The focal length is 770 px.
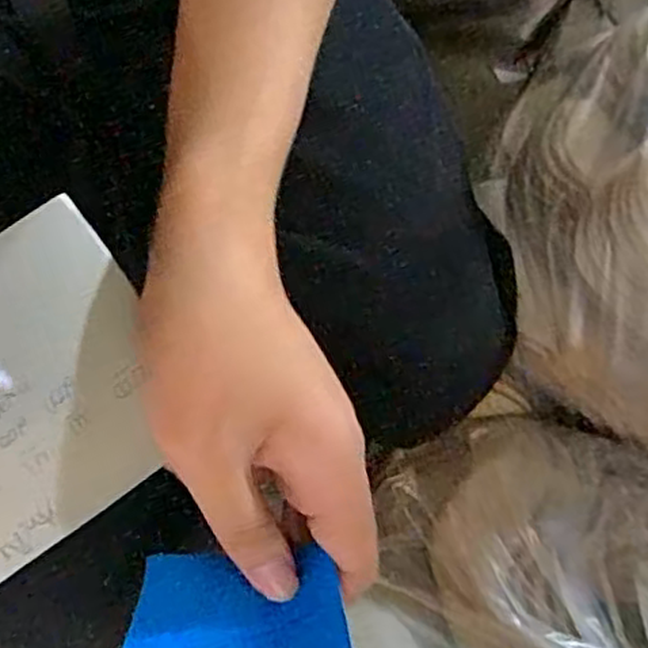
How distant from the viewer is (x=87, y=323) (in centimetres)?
26.1

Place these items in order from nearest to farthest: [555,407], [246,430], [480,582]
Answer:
[246,430], [480,582], [555,407]

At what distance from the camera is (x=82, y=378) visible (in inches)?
10.13

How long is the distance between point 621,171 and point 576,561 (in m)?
0.232

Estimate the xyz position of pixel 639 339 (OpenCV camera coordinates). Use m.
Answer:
(0.181, 0.010, 0.500)

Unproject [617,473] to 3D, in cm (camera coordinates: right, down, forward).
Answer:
(17.4, 9.2, 51.1)

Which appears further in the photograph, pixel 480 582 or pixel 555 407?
pixel 555 407

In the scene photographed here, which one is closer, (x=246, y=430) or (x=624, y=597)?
(x=246, y=430)

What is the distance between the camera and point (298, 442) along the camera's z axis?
0.810 feet

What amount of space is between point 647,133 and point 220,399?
1.120 feet

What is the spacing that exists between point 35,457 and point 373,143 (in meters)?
0.344

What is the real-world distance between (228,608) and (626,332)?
1.083 feet

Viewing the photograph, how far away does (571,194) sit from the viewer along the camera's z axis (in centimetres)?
50.5

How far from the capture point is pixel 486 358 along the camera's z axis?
0.519m

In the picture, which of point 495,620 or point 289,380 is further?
point 495,620

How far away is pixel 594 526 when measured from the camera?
1.683 ft

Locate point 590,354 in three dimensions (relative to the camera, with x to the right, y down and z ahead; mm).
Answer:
(162, 20, 524)

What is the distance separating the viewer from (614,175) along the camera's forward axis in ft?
1.582

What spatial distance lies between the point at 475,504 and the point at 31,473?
1.121 ft

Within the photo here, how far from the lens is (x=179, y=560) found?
0.268 metres

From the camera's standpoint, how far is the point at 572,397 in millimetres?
552

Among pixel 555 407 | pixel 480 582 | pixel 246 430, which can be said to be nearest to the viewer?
pixel 246 430

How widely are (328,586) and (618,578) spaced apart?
1.042ft
